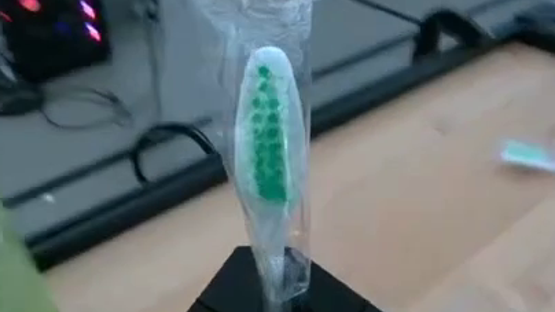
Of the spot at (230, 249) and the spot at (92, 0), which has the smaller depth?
spot at (230, 249)
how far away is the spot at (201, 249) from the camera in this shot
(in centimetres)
30.0
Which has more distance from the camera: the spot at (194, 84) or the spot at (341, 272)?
spot at (194, 84)
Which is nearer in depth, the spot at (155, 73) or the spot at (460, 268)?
spot at (460, 268)
